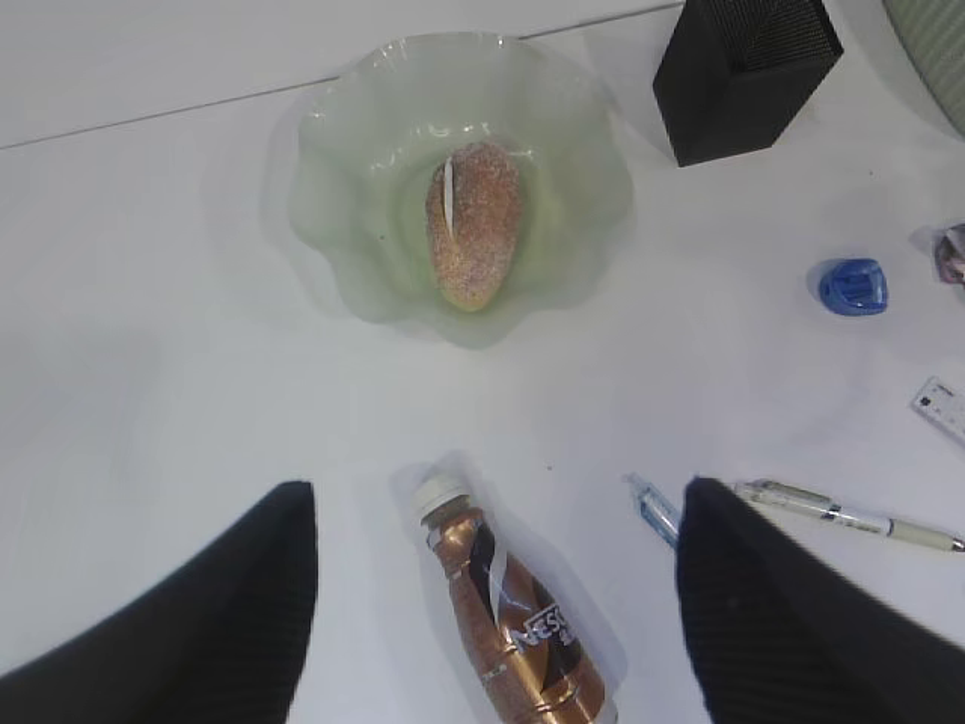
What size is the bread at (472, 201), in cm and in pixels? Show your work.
True span ≈ 10.7 cm
Endpoints: (468, 144), (481, 308)
Apparent span = sqrt((481 - 468)^2 + (308 - 144)^2) = 165 px
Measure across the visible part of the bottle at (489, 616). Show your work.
True span ≈ 5.2 cm
Endpoints: (460, 633), (544, 587)
Apparent span = sqrt((544 - 460)^2 + (633 - 587)^2) = 96 px
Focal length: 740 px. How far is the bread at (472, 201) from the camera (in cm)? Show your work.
Distance from the camera = focal length * true span / apparent span = 740 * 10.7 / 165 = 48.0 cm
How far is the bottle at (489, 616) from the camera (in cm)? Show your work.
Distance from the camera = focal length * true span / apparent span = 740 * 5.2 / 96 = 40.1 cm
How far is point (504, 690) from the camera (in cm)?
39.2
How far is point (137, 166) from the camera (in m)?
0.529
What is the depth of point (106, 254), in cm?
51.0
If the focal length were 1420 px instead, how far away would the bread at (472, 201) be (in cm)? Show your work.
Distance from the camera = focal length * true span / apparent span = 1420 * 10.7 / 165 = 92.1 cm
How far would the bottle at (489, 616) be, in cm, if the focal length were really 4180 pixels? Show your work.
Distance from the camera = focal length * true span / apparent span = 4180 * 5.2 / 96 = 226.4 cm
